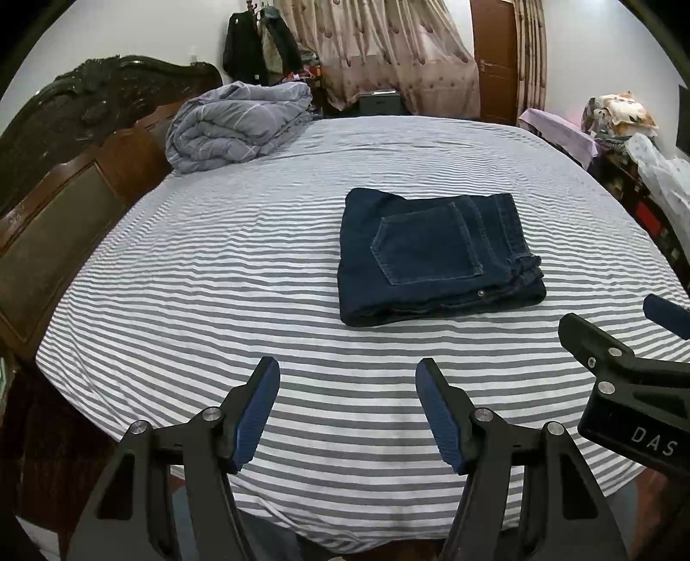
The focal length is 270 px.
- From this vantage point, how far off is the striped bed located at (215, 267), in cm? Digits only.
= 42.9
- Find the distance between the spot at pixel (424, 140) and the camera. Give it in cm. Digits only.
= 78.4
- Can you tell if the folded grey duvet located at (233, 125) is closer to the camera than the spot at pixel (384, 118)? Answer yes or no.
= yes
- Now determine: the spot at pixel (377, 348) or the spot at pixel (213, 137), which is farther from the camera?
= spot at pixel (213, 137)
- Farther one, the spot at pixel (391, 333) or the spot at pixel (453, 132)?
= spot at pixel (453, 132)
- What is the depth value of the spot at pixel (500, 495), in cm? Digits only.
= 4.4
